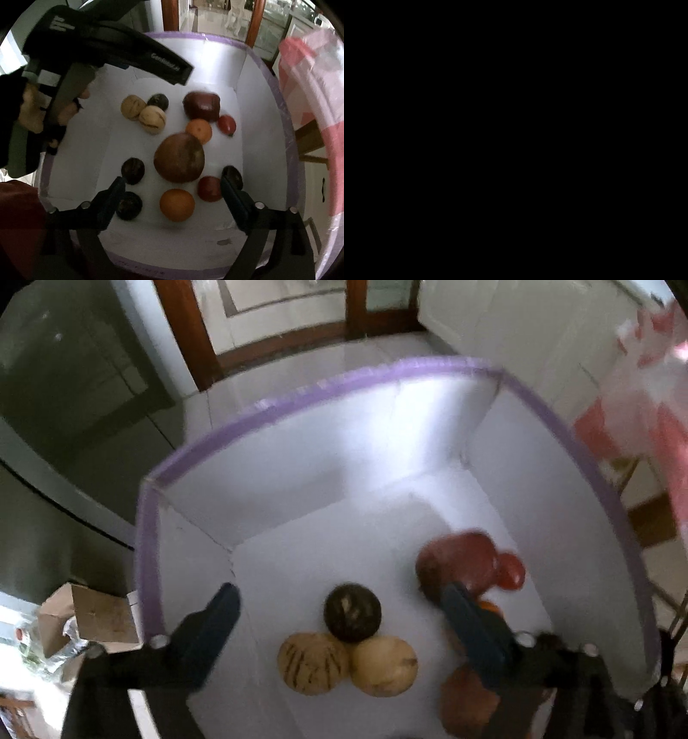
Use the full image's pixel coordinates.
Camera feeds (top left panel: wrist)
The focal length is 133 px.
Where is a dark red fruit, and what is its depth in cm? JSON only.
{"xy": [202, 105], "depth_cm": 18.8}
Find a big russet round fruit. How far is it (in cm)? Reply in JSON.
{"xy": [178, 158], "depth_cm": 14.6}
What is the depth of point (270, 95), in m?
0.130
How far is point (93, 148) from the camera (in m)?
0.184
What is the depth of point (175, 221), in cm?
14.6
